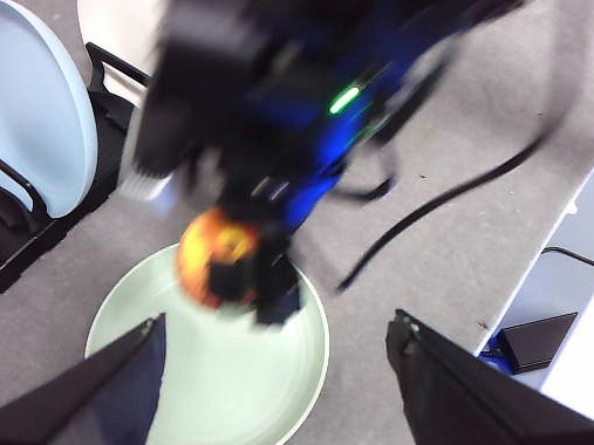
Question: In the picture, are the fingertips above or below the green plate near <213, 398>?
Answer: Above

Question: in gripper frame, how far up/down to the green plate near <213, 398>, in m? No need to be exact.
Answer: 0.21m down

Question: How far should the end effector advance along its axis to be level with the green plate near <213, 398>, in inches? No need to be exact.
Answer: 9in

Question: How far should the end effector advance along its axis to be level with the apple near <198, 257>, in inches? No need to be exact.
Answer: 6in

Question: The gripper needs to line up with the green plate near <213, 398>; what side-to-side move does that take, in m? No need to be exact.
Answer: 0.05m left

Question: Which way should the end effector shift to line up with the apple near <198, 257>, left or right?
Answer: Left

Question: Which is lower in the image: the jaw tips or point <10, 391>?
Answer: Point <10, 391>

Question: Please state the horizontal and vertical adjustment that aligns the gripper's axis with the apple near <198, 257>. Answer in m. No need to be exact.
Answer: 0.05m left / 0.05m down

